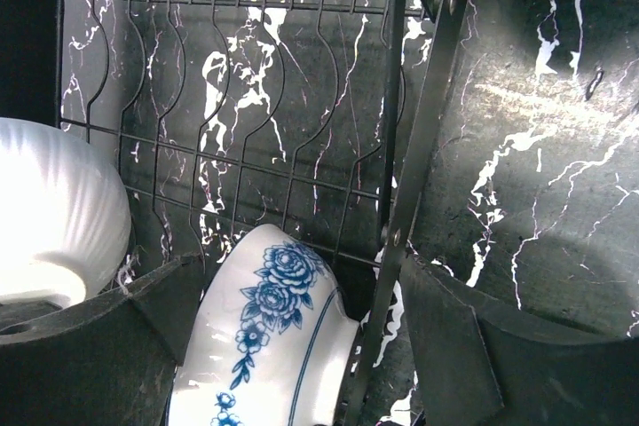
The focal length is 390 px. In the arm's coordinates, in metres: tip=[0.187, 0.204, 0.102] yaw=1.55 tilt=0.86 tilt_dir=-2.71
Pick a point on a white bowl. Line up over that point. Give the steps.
White bowl: at (38, 216)
Where the gripper would land: (373, 230)
Gap right in the picture ≈ -0.109 m
Gap up in the picture ≈ 0.016 m
Picture right, in the arm's axes = (cos(yaw), sin(yaw)) = (cos(1.55), sin(1.55)) = (0.021, 1.000)
Picture up, in the arm's axes = (-sin(yaw), cos(yaw)) = (-1.000, 0.021)
Move = gap right × picture right + gap up × picture up = -0.109 × (0.021, 1.000) + 0.016 × (-1.000, 0.021) = (-0.018, -0.109) m
Target = tip + move = (0.187, 0.204) + (-0.018, -0.109) = (0.169, 0.095) m
Length of the move = √((-0.018)² + (-0.109)²) = 0.110 m
Lined up to begin with (within 0.02 m)? 0.110 ≥ 0.02, so no
